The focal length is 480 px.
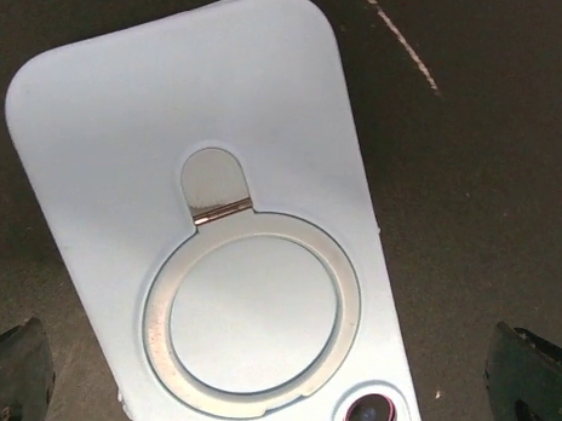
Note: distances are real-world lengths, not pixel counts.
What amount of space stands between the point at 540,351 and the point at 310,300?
0.06 metres

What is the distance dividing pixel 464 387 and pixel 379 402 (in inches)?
1.55

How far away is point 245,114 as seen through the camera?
11.0cm

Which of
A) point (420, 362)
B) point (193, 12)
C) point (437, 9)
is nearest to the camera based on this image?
point (193, 12)

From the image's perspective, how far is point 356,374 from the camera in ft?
0.45

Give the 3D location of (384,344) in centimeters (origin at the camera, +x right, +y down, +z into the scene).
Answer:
(2.9, 3.7, 13.6)

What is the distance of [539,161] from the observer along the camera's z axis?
149 millimetres

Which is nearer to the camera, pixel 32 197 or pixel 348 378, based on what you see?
pixel 32 197

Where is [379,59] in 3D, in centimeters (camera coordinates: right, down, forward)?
(2.7, -4.1, 12.7)

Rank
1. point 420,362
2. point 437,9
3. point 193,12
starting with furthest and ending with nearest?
point 420,362
point 437,9
point 193,12

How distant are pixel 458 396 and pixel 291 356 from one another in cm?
7.0

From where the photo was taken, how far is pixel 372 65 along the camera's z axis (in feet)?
0.42

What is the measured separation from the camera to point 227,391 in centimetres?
12.6

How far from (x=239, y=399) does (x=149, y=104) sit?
7.9cm

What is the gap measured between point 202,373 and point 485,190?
0.320ft

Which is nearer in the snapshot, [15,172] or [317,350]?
[15,172]

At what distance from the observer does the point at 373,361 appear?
136 millimetres

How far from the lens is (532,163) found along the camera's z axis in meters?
0.15

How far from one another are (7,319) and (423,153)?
0.391 feet

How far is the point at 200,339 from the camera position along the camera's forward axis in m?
0.12

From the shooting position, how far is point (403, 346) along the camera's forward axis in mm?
139

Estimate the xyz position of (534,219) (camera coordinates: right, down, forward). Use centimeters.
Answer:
(8.1, 0.3, 15.4)

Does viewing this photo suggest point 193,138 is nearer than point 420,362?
Yes
